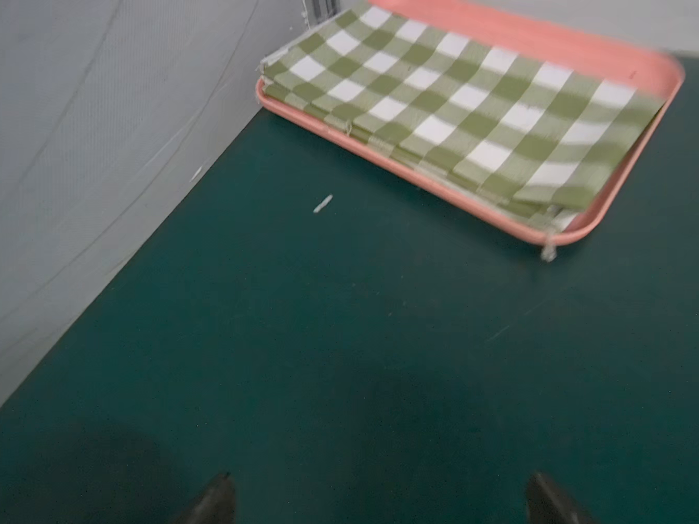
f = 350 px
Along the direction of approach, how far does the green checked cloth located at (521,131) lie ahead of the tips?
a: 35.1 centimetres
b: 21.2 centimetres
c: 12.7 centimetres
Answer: b
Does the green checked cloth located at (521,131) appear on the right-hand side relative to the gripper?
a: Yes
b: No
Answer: a
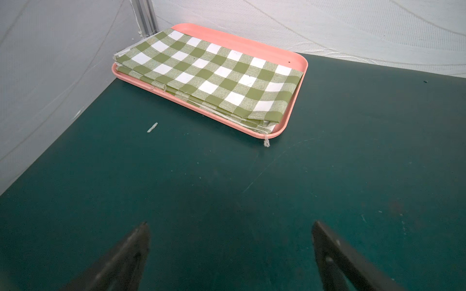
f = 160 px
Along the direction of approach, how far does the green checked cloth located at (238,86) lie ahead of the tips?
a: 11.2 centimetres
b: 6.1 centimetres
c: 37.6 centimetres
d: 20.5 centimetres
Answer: d
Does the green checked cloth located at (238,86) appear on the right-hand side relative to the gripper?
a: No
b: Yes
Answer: b
